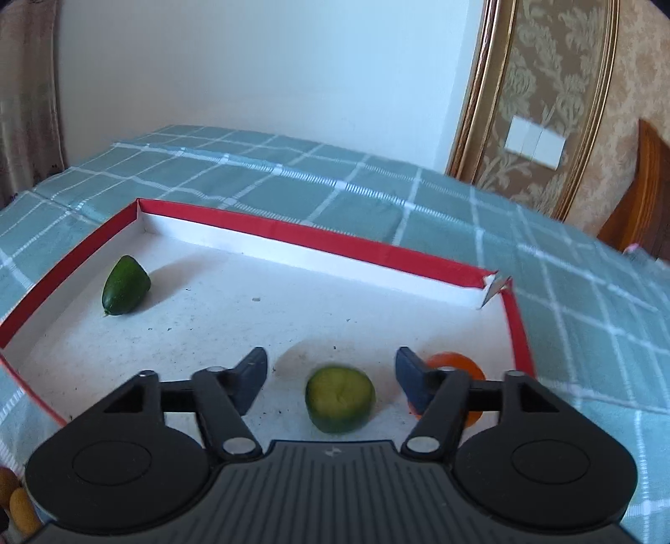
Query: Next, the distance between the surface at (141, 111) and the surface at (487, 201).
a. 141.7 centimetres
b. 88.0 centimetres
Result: b
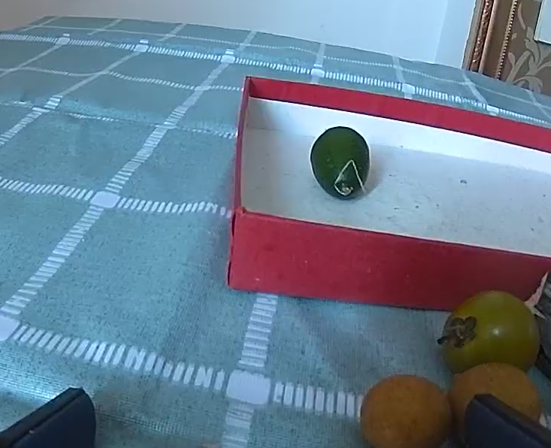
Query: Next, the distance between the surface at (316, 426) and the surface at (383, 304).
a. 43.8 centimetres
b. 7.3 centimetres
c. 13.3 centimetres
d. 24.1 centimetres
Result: b
